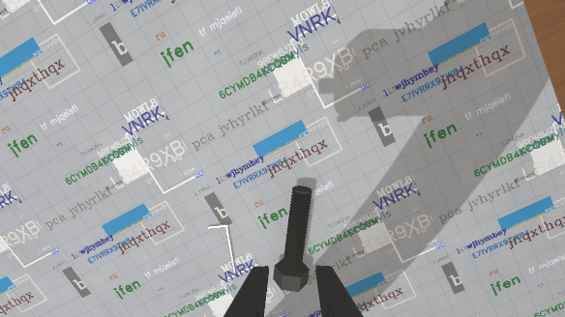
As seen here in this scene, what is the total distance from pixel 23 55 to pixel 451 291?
49.1cm

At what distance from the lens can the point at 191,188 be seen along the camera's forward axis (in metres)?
0.312

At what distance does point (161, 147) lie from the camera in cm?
30.4

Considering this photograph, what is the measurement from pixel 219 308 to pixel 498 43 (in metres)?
0.388

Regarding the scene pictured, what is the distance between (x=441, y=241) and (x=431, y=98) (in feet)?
0.489

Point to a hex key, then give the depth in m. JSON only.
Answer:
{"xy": [228, 241], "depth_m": 0.320}

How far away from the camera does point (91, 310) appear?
34.9 centimetres

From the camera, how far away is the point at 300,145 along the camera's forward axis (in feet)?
0.978

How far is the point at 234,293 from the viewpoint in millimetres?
337

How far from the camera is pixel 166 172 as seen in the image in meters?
0.310

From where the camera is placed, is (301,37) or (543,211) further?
(543,211)

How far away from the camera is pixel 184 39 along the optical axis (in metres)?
0.281

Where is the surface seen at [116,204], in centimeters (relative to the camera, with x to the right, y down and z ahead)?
(-17.3, 4.8, 31.9)

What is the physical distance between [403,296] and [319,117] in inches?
8.56

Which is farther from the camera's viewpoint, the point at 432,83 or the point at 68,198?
the point at 68,198

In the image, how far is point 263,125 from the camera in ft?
0.968

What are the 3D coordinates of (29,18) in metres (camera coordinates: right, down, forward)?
(-0.232, -0.128, 0.282)

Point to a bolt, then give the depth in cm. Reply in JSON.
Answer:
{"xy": [291, 265], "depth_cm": 30.0}
